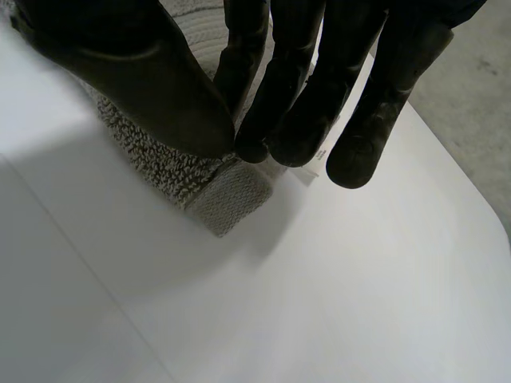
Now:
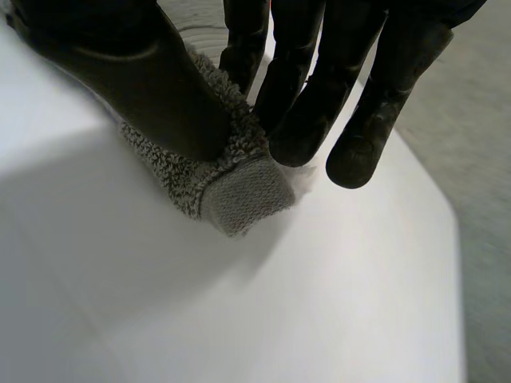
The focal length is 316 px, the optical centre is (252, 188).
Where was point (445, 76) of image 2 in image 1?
[498, 87]
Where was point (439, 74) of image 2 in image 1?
[492, 86]
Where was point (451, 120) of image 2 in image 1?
[503, 134]
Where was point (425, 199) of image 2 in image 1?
[476, 219]
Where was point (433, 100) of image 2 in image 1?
[484, 112]
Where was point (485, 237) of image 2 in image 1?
out of view
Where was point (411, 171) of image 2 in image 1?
[460, 188]
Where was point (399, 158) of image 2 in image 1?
[448, 177]
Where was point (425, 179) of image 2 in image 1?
[474, 195]
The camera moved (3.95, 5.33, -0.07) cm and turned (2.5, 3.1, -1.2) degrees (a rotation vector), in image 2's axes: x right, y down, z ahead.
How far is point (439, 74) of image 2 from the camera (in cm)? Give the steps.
In image 1: (492, 86)
Lens distortion: small
Without the rotation = (492, 86) rotated by (-2.5, -3.1, 1.2) degrees = (465, 109)
Parallax in y = 109 − 74 = 35 px
Pixels from centre = 109 − 188 = -79 px
Depth = (focal length × move down − pixels from centre × move ahead) ÷ parallax = (316 × 5.33 − (-79) × (-0.07)) ÷ 35 = (1684.28 − 5.53) ÷ 35 = 1678.75 ÷ 35 = 48.0 cm
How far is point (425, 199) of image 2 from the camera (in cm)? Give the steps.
In image 1: (476, 219)
Lens distortion: small
Without the rotation = (476, 219) rotated by (-2.5, -3.1, 1.2) degrees = (452, 236)
Parallax in y = 236 − 199 = 37 px
Pixels from centre = 236 − 188 = 48 px
Depth = (focal length × move down − pixels from centre × move ahead) ÷ parallax = (316 × 5.33 − 48 × (-0.07)) ÷ 37 = (1684.28 − (-3.36)) ÷ 37 = 1687.64 ÷ 37 = 45.6 cm
